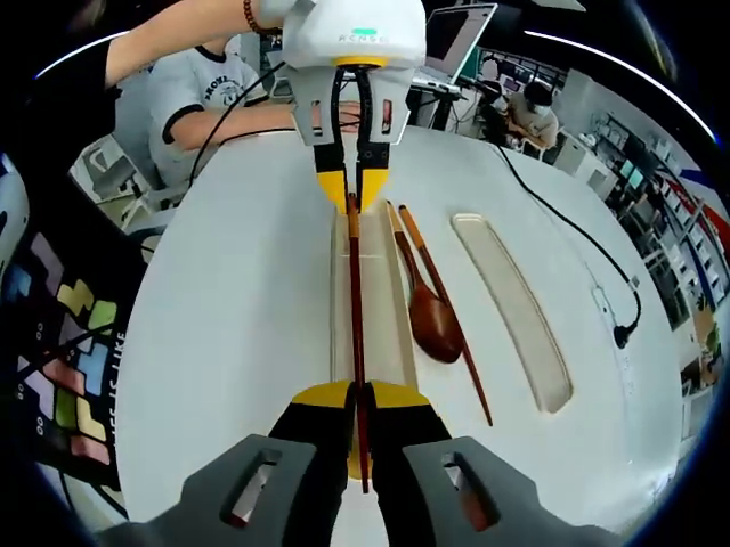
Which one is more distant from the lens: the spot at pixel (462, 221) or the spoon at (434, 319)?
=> The spot at pixel (462, 221).
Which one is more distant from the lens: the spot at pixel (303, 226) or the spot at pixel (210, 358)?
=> The spot at pixel (303, 226).
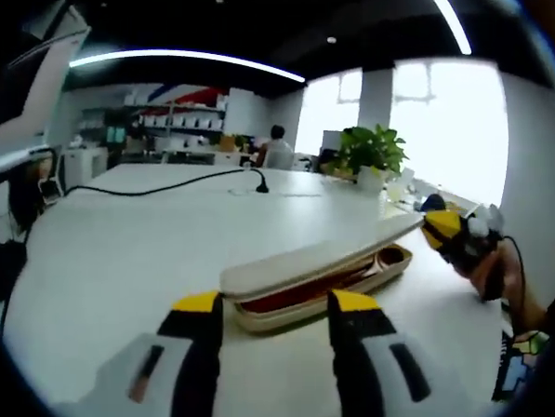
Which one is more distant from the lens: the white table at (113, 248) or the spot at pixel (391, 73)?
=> The spot at pixel (391, 73).
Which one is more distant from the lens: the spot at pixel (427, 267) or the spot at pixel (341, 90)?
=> The spot at pixel (341, 90).
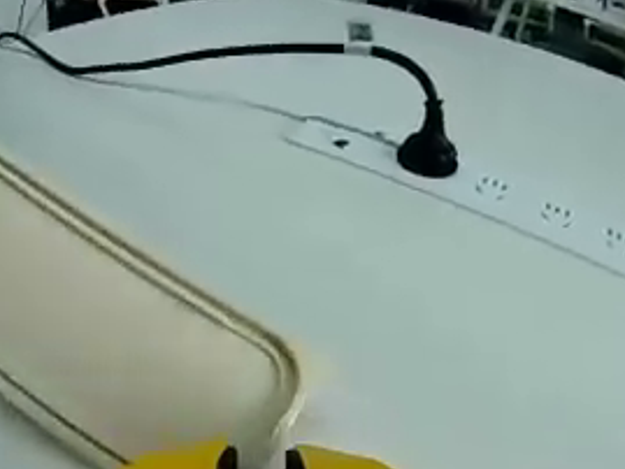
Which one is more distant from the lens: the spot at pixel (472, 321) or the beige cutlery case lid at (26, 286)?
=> The spot at pixel (472, 321).
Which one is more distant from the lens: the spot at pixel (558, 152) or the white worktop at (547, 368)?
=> The spot at pixel (558, 152).
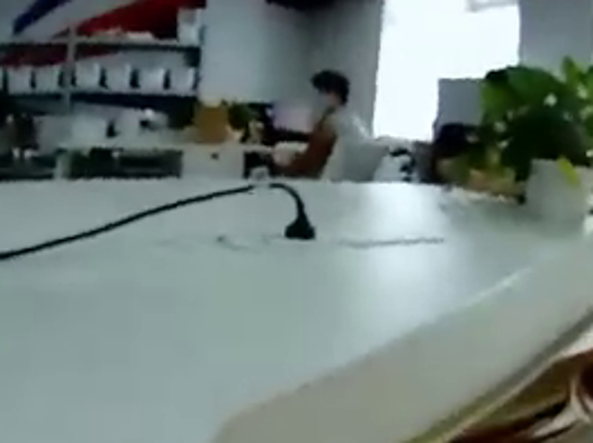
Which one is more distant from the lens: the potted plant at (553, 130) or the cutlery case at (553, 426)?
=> The potted plant.
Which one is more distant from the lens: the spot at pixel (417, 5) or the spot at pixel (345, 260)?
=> The spot at pixel (417, 5).
